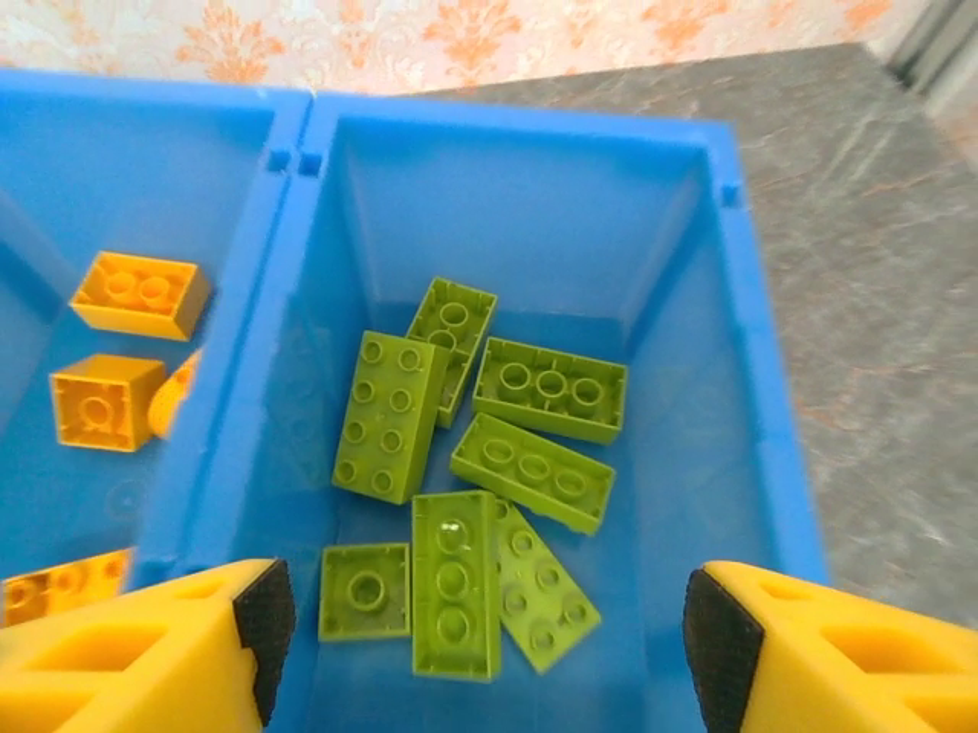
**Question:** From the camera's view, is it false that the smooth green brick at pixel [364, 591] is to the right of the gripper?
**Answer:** Yes.

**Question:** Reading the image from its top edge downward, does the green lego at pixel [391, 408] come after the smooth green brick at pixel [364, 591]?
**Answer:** No.

